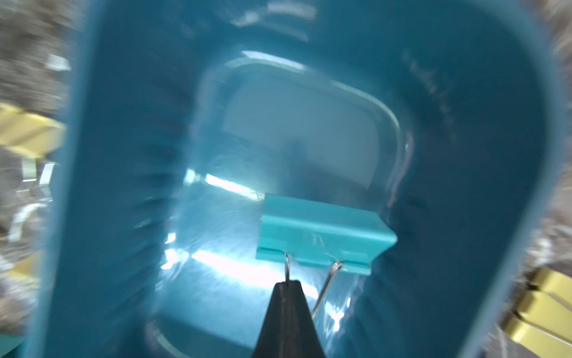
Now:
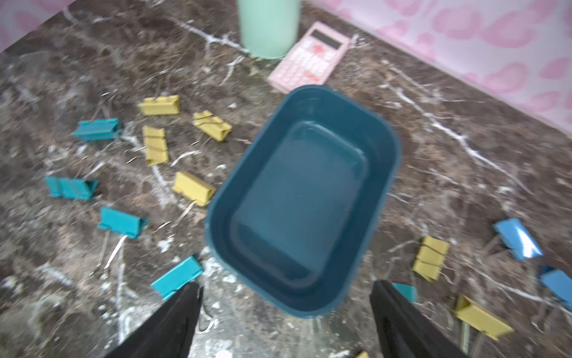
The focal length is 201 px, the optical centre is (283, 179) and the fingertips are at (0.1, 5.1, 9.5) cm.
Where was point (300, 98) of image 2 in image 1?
out of view
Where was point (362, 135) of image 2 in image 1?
[403, 61]
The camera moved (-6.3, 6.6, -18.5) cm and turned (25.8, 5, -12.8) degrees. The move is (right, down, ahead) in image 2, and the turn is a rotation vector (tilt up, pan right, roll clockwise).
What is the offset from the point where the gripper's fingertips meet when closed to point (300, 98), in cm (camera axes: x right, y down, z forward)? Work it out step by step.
In image 1: out of view, so can't triangulate
Depth by eye ≈ 28.6 cm
Right of the camera ≈ 2.4 cm
Down from the camera ≈ -10.8 cm
From the fingertips = (right, down, depth) − fingertips = (2.4, -10.8, 28.6) − (0.1, 5.1, 9.5) = (2.3, -15.9, 19.1) cm
Between the fingers? no
